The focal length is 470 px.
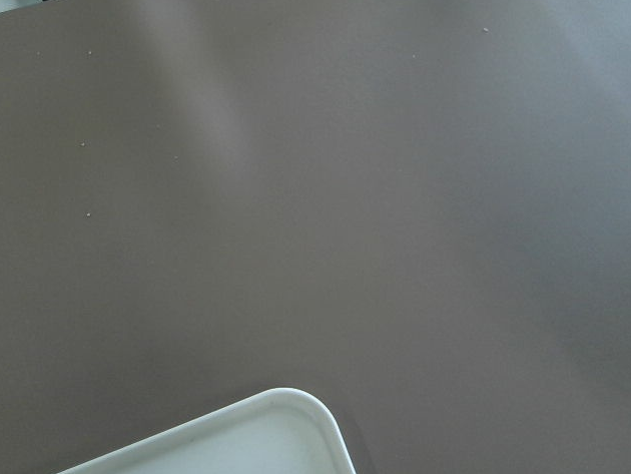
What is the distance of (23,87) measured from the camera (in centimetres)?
36.3

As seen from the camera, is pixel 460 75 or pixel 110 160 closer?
pixel 110 160

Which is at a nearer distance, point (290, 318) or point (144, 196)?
point (290, 318)

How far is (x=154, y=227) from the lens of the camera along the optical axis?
326 millimetres

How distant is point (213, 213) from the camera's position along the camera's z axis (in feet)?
1.09

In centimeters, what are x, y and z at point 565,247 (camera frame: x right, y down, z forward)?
(17.9, 0.7, 33.3)

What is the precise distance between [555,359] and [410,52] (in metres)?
0.26

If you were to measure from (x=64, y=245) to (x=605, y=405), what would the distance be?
371 mm

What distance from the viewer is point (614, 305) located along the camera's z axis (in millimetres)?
319

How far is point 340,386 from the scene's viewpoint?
0.960 feet

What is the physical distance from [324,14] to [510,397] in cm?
33.3

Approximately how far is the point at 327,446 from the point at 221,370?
7.9cm

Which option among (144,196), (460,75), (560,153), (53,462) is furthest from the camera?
(460,75)

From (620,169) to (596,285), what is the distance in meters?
0.10

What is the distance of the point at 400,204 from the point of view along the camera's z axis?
0.34 metres

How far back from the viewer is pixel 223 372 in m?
0.29

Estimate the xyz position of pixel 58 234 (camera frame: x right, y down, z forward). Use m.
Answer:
(-0.177, -0.001, 0.321)

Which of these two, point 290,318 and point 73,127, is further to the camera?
point 73,127

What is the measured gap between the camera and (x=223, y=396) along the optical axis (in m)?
0.29

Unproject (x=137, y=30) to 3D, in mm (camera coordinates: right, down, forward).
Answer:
(-148, -172, 388)

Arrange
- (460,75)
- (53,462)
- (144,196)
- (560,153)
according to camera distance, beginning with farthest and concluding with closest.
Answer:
(460,75)
(560,153)
(144,196)
(53,462)

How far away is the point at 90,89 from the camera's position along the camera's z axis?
365 mm
